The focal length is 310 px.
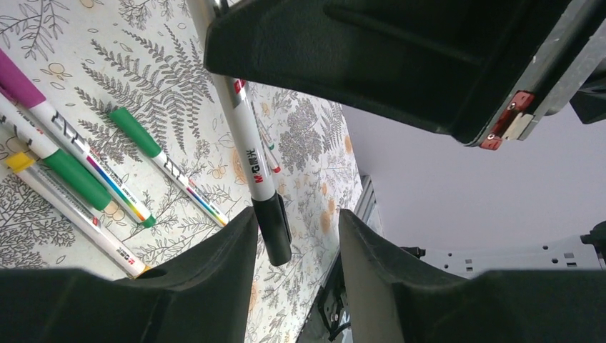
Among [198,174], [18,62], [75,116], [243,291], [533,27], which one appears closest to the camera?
[533,27]

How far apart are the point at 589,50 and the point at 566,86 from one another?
10 millimetres

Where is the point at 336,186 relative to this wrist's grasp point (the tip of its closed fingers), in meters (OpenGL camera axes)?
(0.061, -0.002, -0.425)

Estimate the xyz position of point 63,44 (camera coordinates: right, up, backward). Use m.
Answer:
(-0.150, 0.081, -0.189)

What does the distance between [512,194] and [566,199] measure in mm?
99

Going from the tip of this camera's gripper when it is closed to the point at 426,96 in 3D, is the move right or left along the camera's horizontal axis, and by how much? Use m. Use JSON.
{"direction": "right", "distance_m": 0.043}

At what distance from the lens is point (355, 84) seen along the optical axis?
9.8 centimetres

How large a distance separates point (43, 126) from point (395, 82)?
0.190 metres

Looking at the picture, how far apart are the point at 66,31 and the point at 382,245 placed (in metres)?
0.228

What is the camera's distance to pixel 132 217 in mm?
217

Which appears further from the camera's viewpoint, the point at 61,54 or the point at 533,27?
the point at 61,54

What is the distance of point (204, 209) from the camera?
270 mm

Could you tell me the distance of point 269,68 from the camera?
91 mm

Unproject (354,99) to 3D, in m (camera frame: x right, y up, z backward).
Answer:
(0.016, 0.024, -0.097)

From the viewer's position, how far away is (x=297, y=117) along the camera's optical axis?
466mm

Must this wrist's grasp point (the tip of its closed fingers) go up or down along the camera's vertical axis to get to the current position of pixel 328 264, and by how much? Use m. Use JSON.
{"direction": "down", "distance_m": 0.128}

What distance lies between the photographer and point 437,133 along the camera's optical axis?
10.2 centimetres

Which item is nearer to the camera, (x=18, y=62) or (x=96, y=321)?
(x=96, y=321)

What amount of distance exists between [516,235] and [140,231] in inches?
31.56

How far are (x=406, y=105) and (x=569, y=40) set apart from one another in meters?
0.045

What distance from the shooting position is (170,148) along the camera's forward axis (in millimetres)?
253

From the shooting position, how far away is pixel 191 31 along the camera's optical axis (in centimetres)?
28.9

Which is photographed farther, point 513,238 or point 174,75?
point 513,238

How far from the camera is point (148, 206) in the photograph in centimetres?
22.9

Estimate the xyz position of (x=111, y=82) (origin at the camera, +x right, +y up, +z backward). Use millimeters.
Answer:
(-136, 65, -213)

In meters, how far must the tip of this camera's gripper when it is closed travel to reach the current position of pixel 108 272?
0.142

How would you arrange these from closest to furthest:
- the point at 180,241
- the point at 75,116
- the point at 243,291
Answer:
the point at 243,291 < the point at 75,116 < the point at 180,241
